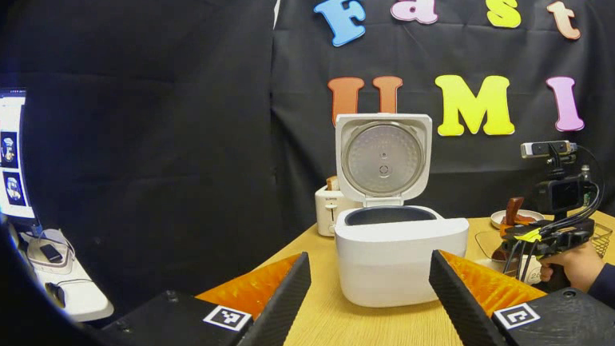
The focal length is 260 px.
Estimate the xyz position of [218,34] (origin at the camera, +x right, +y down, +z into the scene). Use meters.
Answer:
(-0.382, -0.565, 0.806)

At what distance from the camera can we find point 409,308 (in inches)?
14.14

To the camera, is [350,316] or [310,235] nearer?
[350,316]

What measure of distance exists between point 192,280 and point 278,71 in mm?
1028

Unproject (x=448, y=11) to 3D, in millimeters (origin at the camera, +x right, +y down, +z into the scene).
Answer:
(577, -814, 785)

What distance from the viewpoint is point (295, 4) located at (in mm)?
1005

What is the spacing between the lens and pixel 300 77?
102.8 centimetres

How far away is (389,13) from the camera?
881 millimetres

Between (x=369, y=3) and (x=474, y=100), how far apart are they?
69.9 cm

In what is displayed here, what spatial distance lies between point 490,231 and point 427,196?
1.078ft

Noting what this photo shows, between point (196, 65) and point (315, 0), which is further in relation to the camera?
point (315, 0)

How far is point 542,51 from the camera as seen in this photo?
2.023 ft

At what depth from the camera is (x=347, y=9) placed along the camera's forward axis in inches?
36.80

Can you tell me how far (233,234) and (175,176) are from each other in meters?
0.34

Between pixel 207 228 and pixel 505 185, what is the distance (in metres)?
1.16

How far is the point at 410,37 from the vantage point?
872 mm

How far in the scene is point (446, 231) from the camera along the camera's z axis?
32.6cm

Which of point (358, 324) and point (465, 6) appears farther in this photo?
point (465, 6)

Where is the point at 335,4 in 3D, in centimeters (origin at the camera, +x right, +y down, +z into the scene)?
(7.6, -88.1, 94.7)

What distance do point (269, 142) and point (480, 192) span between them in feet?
2.97

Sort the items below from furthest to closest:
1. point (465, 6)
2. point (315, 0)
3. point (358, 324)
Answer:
point (315, 0) > point (465, 6) > point (358, 324)

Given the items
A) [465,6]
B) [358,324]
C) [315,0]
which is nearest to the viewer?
[358,324]

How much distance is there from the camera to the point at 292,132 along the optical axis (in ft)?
3.48
